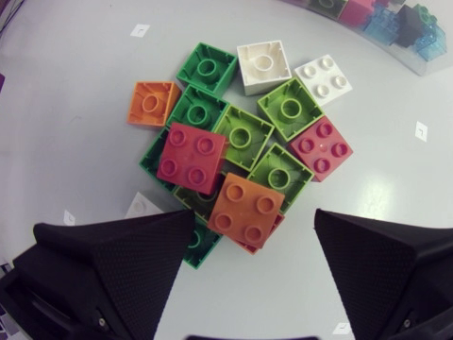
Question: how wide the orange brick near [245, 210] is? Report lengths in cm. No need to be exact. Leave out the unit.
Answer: 3

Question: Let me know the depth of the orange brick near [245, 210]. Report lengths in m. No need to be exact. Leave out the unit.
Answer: 0.11

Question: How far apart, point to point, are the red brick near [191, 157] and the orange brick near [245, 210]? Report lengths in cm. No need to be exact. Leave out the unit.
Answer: 4

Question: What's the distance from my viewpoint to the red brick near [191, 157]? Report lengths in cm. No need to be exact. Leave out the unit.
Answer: 11

